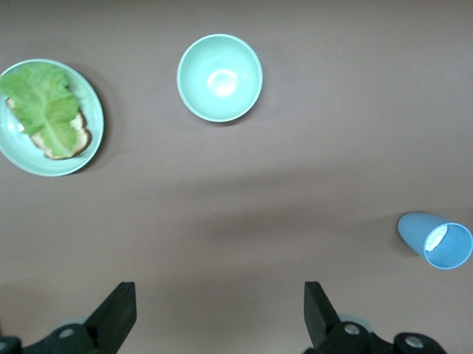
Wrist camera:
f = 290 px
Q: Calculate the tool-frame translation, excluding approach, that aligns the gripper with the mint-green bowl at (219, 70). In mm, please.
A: It's 24 mm to the left and 221 mm up in the gripper's frame.
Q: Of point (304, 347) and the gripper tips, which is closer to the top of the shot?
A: The gripper tips are closer to the top edge than point (304, 347).
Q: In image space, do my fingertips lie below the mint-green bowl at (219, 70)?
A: Yes.
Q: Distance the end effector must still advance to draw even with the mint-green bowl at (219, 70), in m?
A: Estimated 0.345 m.
